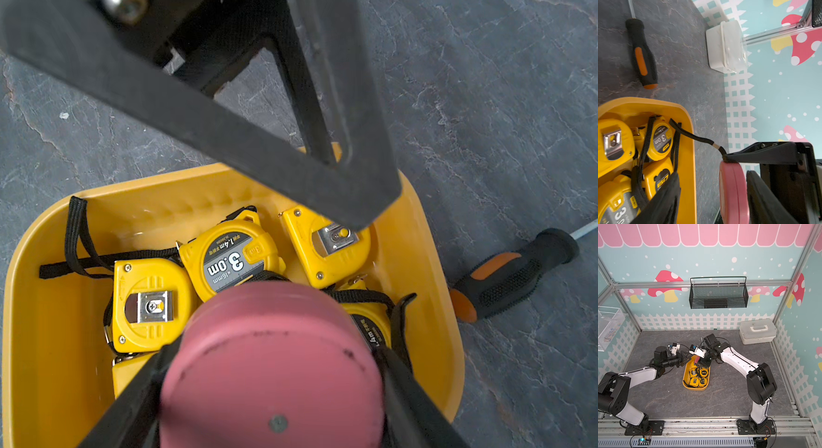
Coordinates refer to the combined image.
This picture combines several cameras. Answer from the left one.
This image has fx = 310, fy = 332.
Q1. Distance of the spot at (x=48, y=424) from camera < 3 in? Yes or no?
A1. No.

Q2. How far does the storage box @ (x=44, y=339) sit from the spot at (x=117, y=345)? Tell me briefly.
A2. Looks like 1.6 in.

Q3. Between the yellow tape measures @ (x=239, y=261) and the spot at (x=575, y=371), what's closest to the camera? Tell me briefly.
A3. Going with the yellow tape measures @ (x=239, y=261).

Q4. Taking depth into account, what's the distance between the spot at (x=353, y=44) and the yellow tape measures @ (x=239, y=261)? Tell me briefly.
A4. I get 6.4 in.

